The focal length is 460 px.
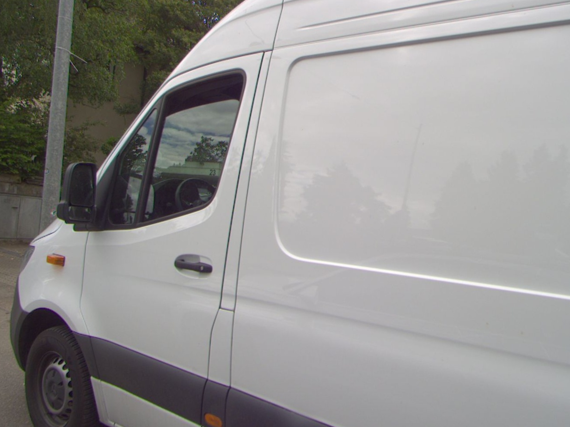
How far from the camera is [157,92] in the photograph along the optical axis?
2.42 m

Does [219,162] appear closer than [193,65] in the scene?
Yes

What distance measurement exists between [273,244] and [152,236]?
73cm

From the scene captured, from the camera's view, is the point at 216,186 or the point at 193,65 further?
the point at 193,65

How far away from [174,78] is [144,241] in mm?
784

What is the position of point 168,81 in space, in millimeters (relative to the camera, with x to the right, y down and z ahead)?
(-578, -635, 2398)

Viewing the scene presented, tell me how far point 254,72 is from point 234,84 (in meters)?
0.27

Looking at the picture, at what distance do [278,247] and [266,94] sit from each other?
659mm

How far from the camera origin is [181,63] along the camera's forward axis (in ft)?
7.73

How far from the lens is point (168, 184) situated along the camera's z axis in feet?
7.91

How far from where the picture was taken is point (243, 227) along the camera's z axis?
6.26 ft

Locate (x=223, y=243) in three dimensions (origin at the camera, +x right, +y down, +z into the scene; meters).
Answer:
(-0.26, 0.13, 1.99)

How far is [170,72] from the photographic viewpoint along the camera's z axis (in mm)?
2341

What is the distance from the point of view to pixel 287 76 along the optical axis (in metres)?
1.94

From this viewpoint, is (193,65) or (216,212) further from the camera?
(193,65)

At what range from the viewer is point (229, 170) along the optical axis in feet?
6.57

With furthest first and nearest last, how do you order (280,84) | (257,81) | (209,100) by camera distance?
1. (209,100)
2. (257,81)
3. (280,84)

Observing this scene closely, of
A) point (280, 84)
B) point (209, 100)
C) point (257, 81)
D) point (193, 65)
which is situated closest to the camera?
point (280, 84)

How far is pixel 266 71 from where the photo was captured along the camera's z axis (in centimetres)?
196

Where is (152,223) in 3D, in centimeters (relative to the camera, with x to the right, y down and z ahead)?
(-64, 5, 233)

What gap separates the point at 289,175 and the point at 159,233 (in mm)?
846

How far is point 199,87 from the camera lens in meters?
2.25

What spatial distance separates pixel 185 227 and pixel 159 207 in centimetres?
19
